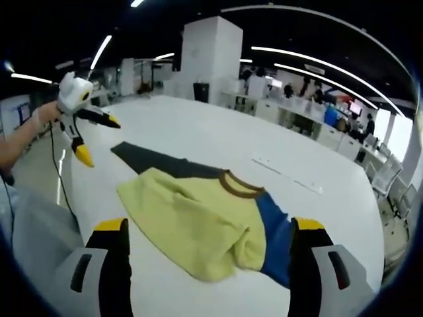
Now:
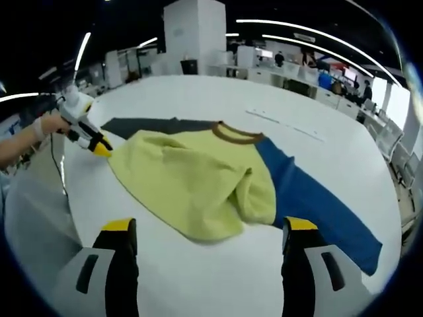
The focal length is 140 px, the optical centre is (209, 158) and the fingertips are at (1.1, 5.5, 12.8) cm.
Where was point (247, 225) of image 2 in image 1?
[240, 270]
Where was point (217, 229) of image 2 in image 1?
[216, 272]
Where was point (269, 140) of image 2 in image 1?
[269, 196]
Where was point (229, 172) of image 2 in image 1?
[231, 229]
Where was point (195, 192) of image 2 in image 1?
[201, 242]
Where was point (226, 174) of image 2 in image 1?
[228, 230]
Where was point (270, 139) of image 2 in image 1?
[270, 194]
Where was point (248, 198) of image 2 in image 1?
[243, 250]
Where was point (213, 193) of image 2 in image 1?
[216, 245]
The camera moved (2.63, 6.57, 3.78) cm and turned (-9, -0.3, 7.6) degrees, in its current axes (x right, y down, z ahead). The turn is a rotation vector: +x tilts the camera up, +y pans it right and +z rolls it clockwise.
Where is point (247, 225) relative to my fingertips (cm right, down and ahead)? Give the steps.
In image 1: (240, 270)
Lens distortion: too large to triangulate
Depth ≈ 17.5 cm
Right of the camera ≈ 5.4 cm
Down from the camera ≈ 9.3 cm
From the fingertips = (right, down, depth) − fingertips = (5.4, 9.3, 17.5) − (1.1, 5.5, 12.8) = (4.3, 3.8, 4.7) cm
Would the fingertips close on that exact spot? no
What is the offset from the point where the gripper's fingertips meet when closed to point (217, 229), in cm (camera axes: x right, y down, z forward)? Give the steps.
In image 1: (216, 272)
Lens distortion: too large to triangulate
Depth ≈ 17.2 cm
Right of the camera ≈ 1.2 cm
Down from the camera ≈ 9.6 cm
From the fingertips = (right, down, depth) − fingertips = (1.2, 9.6, 17.2) − (1.1, 5.5, 12.8) = (0.1, 4.1, 4.4) cm
Would the fingertips close on that exact spot? no
